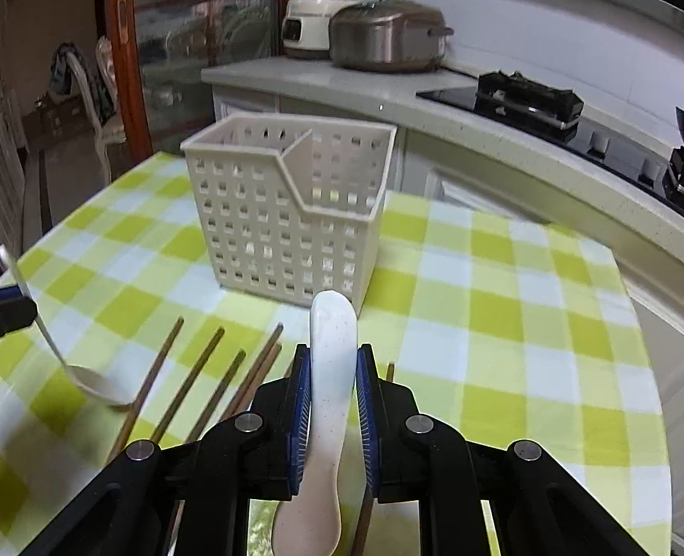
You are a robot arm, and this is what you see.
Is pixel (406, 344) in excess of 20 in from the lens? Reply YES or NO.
NO

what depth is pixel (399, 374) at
Roughly 10.5 in.

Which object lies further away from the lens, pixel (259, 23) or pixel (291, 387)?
My answer is pixel (259, 23).

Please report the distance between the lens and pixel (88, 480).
Approximately 6.8 in.

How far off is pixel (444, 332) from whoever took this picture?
Somewhere near 11.8 in.

